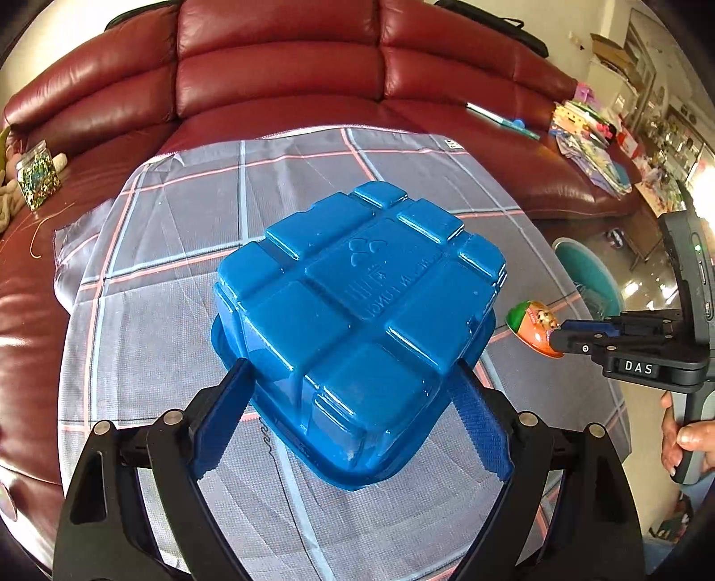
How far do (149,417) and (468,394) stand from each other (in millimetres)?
209

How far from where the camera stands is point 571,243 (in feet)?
1.360

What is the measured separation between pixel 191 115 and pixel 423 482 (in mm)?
1001

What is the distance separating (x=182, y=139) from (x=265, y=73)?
37.0cm

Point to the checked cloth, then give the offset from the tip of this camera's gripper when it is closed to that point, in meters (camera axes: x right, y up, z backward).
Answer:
[179,250], offset (-0.170, 0.075, -0.106)

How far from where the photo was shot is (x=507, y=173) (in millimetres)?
576

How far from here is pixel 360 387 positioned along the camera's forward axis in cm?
8.3

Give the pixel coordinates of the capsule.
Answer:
(534, 326)

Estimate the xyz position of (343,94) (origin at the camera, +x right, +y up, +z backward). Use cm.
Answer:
(-2.0, 65.9, -75.3)

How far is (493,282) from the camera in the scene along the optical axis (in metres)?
0.118

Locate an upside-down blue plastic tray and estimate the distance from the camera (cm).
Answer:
(358, 313), 9.9 cm

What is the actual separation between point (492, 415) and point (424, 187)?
323 mm

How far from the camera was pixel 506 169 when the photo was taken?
0.583 meters

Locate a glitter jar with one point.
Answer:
[38, 179]

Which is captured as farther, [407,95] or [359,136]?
[407,95]

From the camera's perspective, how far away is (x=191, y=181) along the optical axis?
0.305m

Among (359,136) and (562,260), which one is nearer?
(359,136)

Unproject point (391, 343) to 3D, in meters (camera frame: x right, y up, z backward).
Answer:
(0.015, -0.018, -0.094)

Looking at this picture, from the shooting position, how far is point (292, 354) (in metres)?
0.087

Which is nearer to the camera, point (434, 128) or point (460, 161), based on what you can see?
point (460, 161)

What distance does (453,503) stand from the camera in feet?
0.456

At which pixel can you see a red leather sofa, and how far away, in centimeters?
[277, 67], 63.2 centimeters
